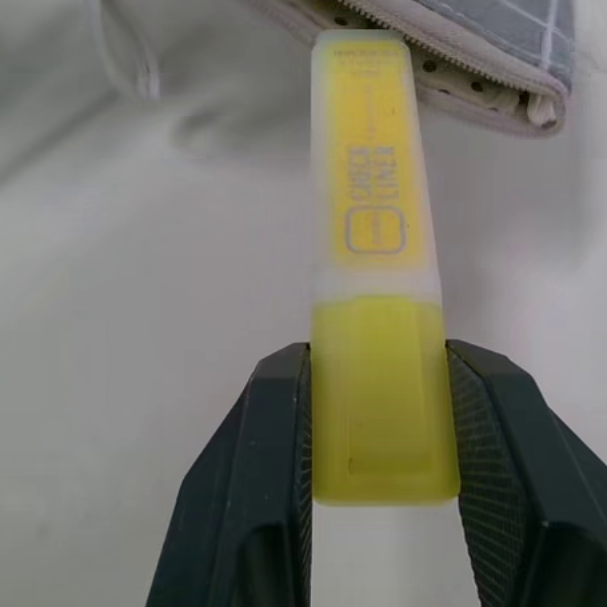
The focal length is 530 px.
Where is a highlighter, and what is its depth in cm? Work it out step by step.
Position in the image: (375, 255)
Opposite edges: (317, 270), (436, 265)
Apparent span = √((436 - 317)² + (270 - 265)²) = 119 px
Actual span ≈ 2.2 cm
Depth = focal length × actual span / apparent span = 530 × 2.2 / 119 = 9.8 cm
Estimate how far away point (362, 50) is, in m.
0.125
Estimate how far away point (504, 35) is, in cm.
13.9
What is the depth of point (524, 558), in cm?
6.0
